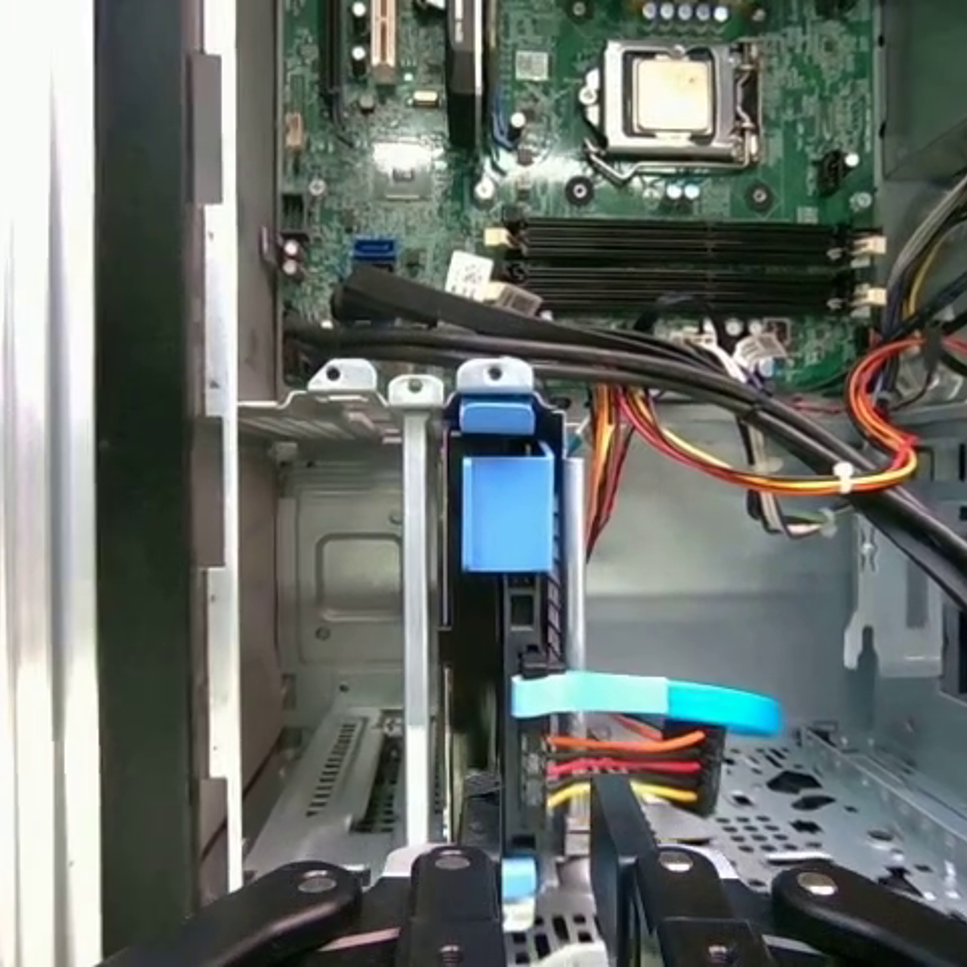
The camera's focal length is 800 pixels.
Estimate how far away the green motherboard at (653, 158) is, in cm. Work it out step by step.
Physical span: about 24.6 cm
Edges: (279, 158), (873, 158)
Apparent span = 873 - 279 = 594 px
Depth = focal length * physical span / apparent span = 800 * 24.6 / 594 = 33.1 cm
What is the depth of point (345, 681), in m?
0.33
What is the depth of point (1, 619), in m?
0.33
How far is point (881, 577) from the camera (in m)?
0.29
